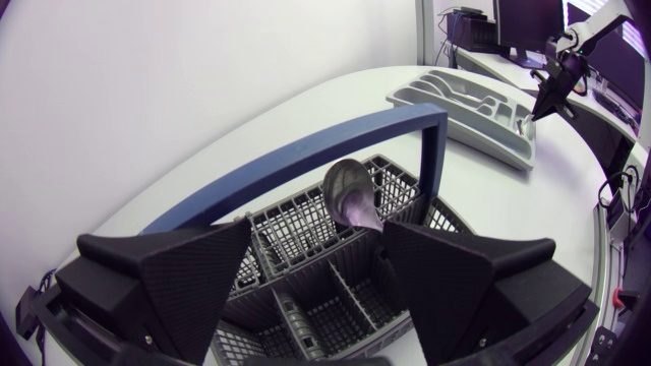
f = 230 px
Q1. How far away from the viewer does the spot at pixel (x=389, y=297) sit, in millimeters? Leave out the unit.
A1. 207

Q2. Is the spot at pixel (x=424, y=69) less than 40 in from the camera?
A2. yes

